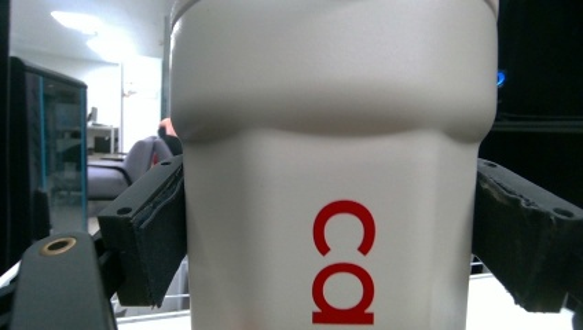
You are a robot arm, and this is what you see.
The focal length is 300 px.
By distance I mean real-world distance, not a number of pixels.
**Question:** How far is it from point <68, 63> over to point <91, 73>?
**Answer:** Roughly 28 centimeters

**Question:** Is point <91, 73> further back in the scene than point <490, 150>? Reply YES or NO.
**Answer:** YES

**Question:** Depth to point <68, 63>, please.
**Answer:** Roughly 374 centimeters

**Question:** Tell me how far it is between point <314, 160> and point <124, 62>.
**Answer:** Roughly 464 centimeters

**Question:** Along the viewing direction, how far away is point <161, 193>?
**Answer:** Roughly 8 centimeters

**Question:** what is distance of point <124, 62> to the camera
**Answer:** Roughly 391 centimeters

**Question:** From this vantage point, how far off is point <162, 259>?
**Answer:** Roughly 8 centimeters

